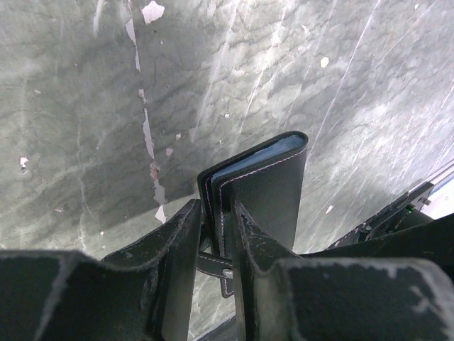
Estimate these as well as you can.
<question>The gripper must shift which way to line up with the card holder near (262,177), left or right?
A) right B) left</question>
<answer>A</answer>
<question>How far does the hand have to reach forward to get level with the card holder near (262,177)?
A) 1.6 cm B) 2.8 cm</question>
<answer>A</answer>
